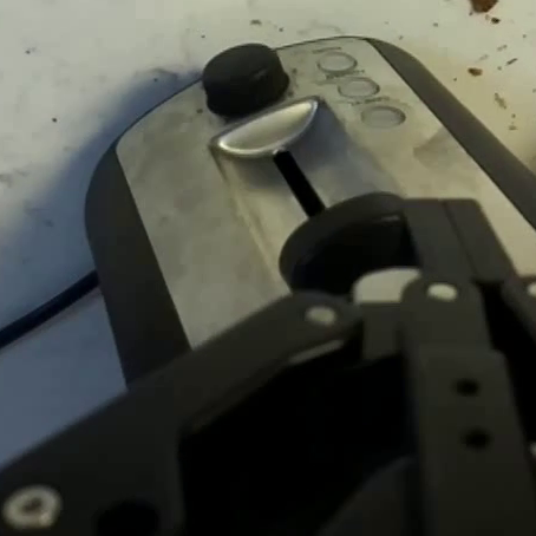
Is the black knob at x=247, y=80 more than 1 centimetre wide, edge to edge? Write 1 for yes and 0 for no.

1

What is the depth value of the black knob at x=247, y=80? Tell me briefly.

I'd say 28.1 centimetres.

